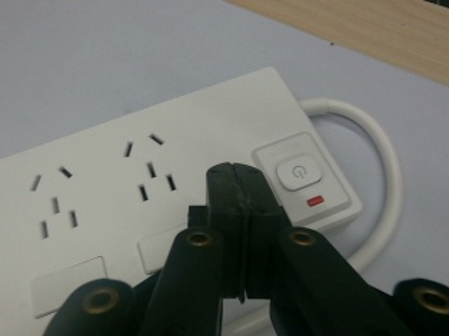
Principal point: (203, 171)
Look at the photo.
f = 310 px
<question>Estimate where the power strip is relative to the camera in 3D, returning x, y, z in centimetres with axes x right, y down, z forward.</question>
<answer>-6.0, 2.0, 13.2</answer>
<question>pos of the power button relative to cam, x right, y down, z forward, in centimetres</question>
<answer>4.0, 0.0, 13.2</answer>
